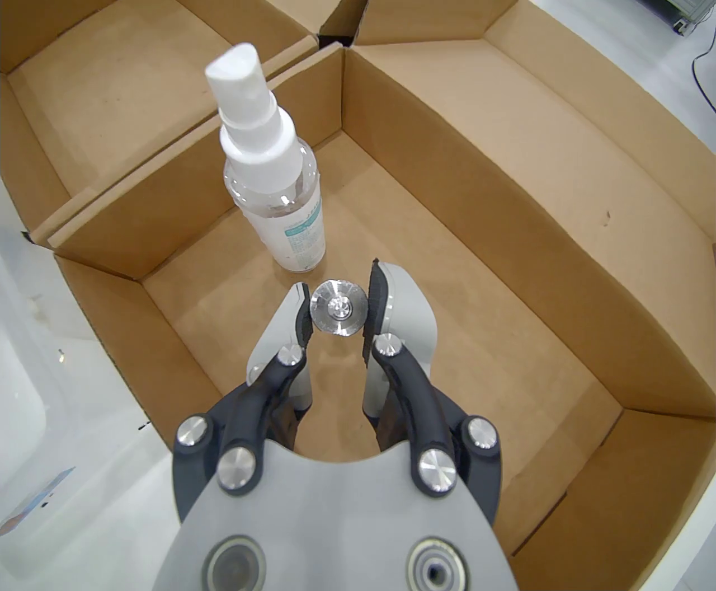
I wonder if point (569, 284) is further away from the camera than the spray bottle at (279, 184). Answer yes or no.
yes

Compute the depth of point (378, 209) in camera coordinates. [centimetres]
Along the camera's viewing axis, point (378, 209) is 21 cm out.

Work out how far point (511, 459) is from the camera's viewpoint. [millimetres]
Point (511, 459) is at a depth of 170 mm.

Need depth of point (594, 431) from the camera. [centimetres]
The camera is separated from point (594, 431) by 17 cm.

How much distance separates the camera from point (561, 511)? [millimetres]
Point (561, 511) appears at a camera distance of 155 mm.

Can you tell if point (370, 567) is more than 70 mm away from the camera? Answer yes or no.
no

